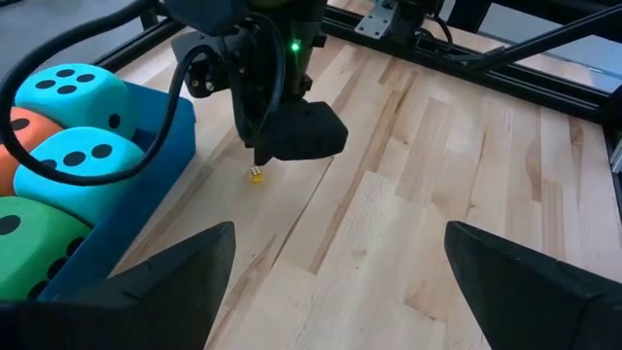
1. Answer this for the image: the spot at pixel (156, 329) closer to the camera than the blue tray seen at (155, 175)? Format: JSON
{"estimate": true}
